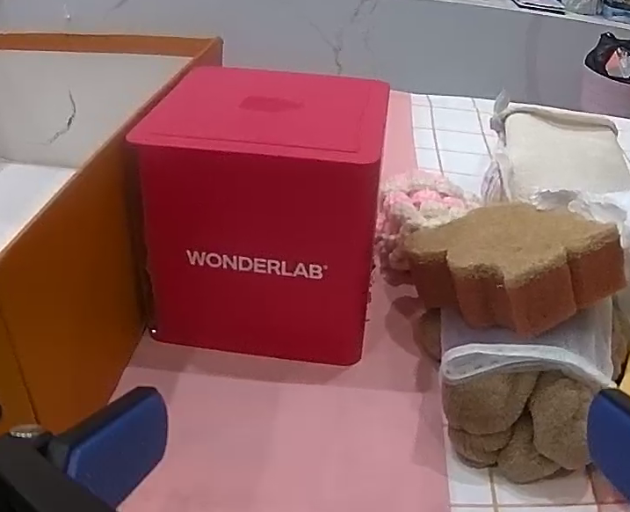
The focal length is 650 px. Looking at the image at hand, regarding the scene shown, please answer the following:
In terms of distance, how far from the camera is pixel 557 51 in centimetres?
165.3

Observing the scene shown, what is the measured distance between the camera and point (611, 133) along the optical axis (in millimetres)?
429

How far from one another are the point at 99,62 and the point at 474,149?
325 mm

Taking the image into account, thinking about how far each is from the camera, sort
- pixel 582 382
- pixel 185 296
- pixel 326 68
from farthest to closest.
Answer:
pixel 326 68, pixel 185 296, pixel 582 382

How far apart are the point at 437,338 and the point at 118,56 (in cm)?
29.6

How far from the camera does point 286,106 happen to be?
32.5 centimetres

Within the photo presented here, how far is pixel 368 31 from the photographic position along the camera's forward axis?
168.5 centimetres

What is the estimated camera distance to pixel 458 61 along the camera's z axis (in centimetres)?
170.1

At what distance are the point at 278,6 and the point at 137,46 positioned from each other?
4.380 feet

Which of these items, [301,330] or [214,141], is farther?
[301,330]

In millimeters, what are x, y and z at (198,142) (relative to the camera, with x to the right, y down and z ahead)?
(-51, -49, 283)

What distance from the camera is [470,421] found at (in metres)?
0.286

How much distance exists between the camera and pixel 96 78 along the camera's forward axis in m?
0.456

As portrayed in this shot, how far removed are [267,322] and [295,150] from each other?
0.091 metres

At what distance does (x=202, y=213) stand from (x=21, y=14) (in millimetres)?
1784

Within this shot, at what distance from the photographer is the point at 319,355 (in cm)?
33.2

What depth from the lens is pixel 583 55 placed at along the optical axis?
1.650 m

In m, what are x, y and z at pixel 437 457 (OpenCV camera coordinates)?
(0.054, 0.092, 0.288)

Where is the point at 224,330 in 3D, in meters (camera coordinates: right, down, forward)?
(-0.046, 0.037, 0.331)

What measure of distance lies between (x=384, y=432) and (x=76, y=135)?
0.331 meters

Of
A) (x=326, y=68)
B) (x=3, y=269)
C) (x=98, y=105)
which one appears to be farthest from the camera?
(x=326, y=68)

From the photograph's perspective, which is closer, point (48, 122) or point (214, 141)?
point (214, 141)
